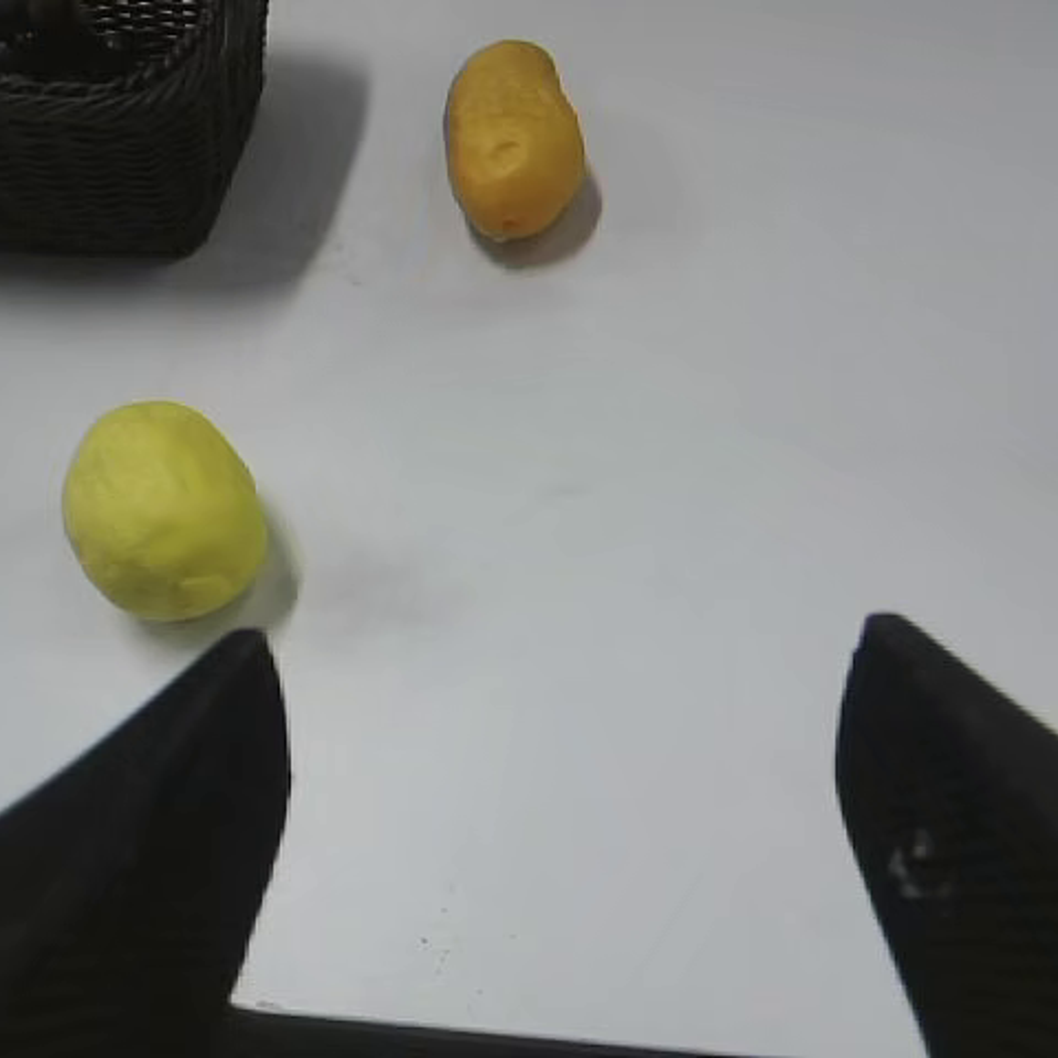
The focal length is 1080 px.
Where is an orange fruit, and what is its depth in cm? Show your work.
Location: (514, 137)
Endpoints: (446, 154), (580, 127)
Size in the image = √((580 - 446)² + (154 - 127)²) = 137 px
True size ≈ 6.2 cm
Depth = focal length · true size / size in the image = 1080 · 6.2 / 137 = 48.9 cm
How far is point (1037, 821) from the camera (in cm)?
8.1
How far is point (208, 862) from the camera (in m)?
0.095
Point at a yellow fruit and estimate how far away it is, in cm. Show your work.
Location: (166, 510)
Endpoints: (111, 410), (213, 613)
Size in the image = √((213 - 111)² + (613 - 410)²) = 227 px
True size ≈ 7.9 cm
Depth = focal length · true size / size in the image = 1080 · 7.9 / 227 = 37.6 cm
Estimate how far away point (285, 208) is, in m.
0.539
